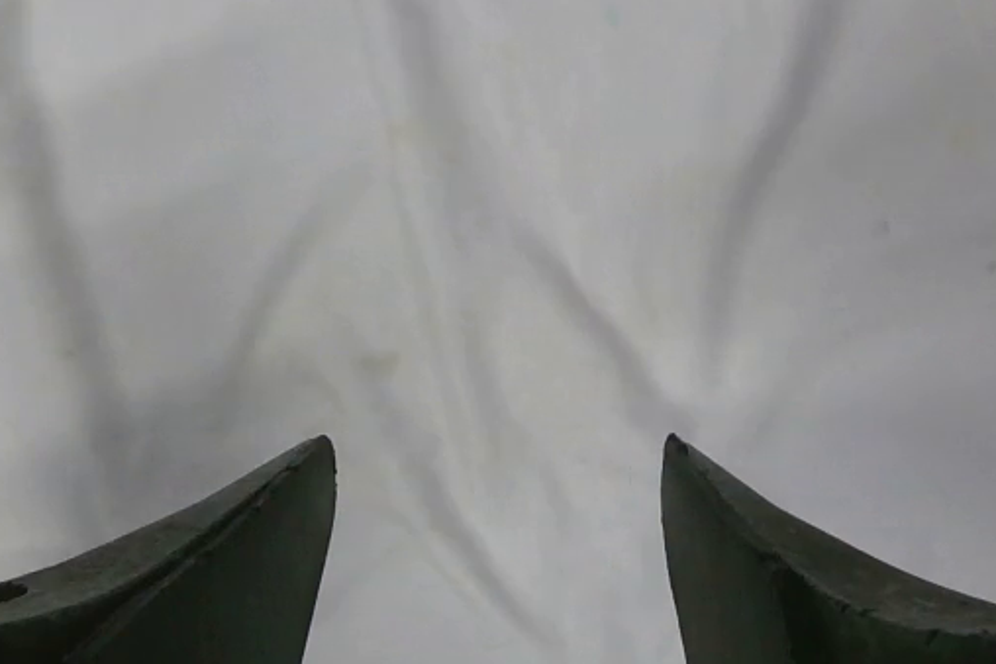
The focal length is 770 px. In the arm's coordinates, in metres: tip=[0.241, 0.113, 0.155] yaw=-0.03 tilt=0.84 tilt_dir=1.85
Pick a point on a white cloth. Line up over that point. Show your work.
White cloth: pixel (487, 192)
Spot straight below the gripper: (639, 383)
Error right in the picture ≈ -0.058 m
Error up in the picture ≈ 0.071 m
Picture right, in the arm's axes = (cos(yaw), sin(yaw)) = (cos(-0.03), sin(-0.03)) = (1.000, -0.030)
Picture up, in the arm's axes = (-sin(yaw), cos(yaw)) = (0.030, 1.000)
Move = error right · picture right + error up · picture up = -0.058 · (1.000, -0.030) + 0.071 · (0.030, 1.000) = (-0.056, 0.073) m
Target = tip + move = (0.241, 0.113) + (-0.056, 0.073) = (0.185, 0.186) m
Distance to move = √((-0.056)² + 0.073²) = 0.092 m
Lined up to begin with (within 0.02 m)? 0.092 ≥ 0.02, so no
